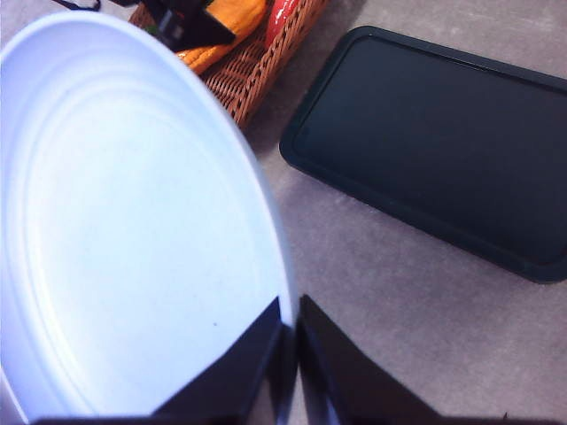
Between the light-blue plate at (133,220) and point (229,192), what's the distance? 0.053 m
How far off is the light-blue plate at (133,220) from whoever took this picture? 0.168 m
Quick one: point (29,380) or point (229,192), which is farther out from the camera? Point (29,380)
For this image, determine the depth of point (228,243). 0.144 m
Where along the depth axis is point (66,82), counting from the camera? 0.164 m
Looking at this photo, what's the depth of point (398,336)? 0.312 m
